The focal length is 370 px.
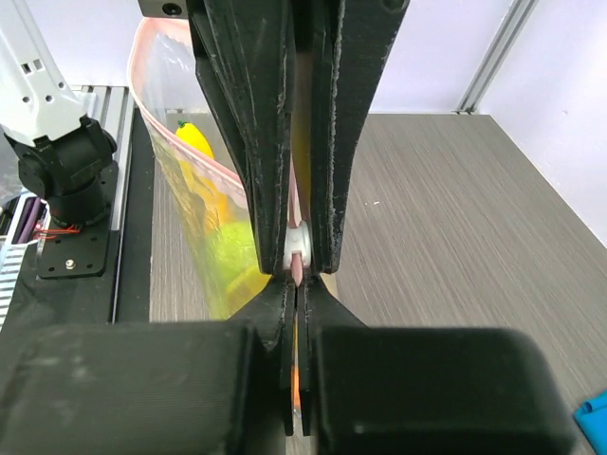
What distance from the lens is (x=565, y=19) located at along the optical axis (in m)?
0.64

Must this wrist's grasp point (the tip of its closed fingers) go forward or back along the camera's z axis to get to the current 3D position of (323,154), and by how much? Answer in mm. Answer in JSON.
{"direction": "back", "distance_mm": 53}

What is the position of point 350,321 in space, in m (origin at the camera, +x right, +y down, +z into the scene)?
(0.011, 0.022, 0.086)

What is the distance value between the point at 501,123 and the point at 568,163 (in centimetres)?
18.4

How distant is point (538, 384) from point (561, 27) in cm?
84.1

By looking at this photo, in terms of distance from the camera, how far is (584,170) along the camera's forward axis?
2.068 feet

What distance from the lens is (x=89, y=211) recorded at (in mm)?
456

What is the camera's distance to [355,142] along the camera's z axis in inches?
3.79

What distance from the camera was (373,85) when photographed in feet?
0.29

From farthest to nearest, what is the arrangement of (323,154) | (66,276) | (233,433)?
(66,276) > (323,154) > (233,433)

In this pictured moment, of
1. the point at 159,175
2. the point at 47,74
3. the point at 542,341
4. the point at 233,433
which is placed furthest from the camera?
the point at 159,175

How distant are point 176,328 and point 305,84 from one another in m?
0.07

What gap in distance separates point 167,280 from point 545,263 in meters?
0.55

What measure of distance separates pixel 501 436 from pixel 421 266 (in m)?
0.52

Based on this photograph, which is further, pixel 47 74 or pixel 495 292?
pixel 495 292

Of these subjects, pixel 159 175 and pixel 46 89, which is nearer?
pixel 46 89

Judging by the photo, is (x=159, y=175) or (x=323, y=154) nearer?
(x=323, y=154)

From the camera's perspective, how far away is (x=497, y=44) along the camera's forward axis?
759 millimetres

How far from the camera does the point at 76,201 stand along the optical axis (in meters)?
0.43

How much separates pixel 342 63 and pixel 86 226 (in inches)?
18.86

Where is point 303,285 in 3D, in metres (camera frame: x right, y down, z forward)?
(0.000, 0.018, 0.114)

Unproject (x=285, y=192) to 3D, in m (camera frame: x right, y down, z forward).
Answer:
(-0.005, -0.009, 0.103)

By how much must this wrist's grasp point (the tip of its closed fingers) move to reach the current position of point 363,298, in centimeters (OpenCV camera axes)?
(7.8, 7.3, 32.5)

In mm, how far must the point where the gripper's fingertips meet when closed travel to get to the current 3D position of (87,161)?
351

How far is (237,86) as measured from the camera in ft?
0.28

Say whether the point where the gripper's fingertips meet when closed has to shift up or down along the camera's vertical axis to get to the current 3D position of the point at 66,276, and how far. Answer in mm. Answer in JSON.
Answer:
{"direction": "down", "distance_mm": 39}

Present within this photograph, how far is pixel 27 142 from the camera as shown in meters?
0.35
